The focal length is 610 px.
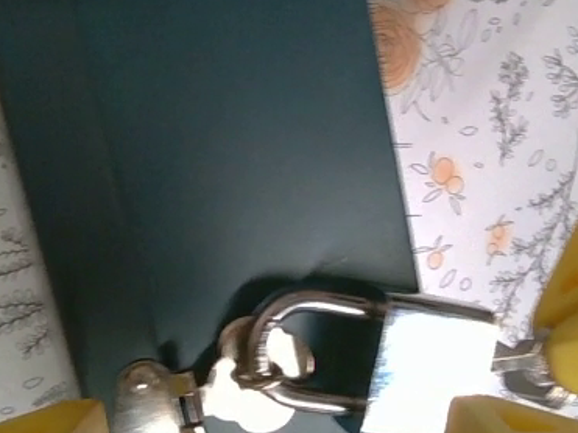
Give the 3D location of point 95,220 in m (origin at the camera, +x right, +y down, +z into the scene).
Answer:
(-0.033, 0.001, 0.104)

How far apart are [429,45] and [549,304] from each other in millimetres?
174

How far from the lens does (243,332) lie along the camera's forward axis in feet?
0.373

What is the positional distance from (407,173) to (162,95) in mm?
189

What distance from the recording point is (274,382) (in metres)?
0.114

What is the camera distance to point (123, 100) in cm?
10.6

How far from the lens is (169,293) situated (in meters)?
0.109

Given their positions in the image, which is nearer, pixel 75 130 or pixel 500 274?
pixel 75 130

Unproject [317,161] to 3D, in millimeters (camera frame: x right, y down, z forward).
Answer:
(6, -11, 124)

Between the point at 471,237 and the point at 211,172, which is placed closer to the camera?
the point at 211,172

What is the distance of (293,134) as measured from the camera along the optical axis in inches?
4.82

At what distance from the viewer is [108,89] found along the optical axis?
105 mm

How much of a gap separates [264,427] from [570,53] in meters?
0.281

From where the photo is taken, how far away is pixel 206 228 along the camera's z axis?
0.113 meters

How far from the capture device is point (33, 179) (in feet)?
0.325

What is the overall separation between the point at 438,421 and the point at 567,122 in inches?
9.81
